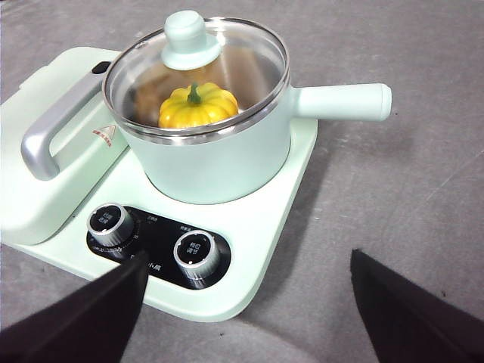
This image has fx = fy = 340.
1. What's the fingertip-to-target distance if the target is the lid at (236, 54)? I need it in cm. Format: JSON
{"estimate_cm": 24.2}
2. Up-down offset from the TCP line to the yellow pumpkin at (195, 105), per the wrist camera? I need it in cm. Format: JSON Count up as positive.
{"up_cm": 2.3}
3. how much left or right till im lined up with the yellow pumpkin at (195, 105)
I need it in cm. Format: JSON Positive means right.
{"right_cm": -4.9}
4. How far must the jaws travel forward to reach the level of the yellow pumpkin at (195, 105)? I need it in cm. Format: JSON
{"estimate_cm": 21.4}
